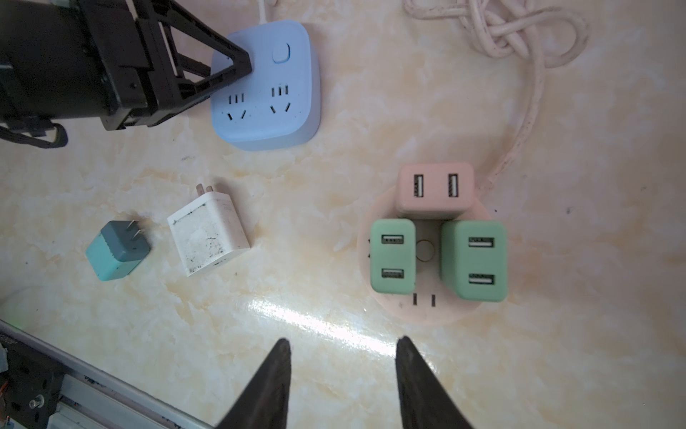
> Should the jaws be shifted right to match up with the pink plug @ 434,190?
Yes
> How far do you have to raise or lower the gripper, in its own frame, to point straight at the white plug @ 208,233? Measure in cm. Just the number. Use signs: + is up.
-2.0
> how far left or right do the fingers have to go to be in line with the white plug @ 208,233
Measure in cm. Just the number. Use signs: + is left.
+11.8
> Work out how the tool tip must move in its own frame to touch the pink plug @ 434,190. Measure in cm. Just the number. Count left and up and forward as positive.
(-5.1, +4.0, +6.3)
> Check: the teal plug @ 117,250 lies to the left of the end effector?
Yes
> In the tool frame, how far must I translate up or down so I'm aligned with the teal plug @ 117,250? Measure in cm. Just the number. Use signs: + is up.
-4.7
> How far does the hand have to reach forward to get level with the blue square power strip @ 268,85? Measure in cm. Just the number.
16.7
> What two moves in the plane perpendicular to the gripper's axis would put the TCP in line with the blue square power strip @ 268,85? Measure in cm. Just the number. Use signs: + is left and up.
(+6.4, +8.9)
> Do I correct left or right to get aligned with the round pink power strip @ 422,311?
right
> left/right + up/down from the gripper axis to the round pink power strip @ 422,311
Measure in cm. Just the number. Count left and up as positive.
(-5.9, -4.8)
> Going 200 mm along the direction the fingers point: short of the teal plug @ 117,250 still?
No
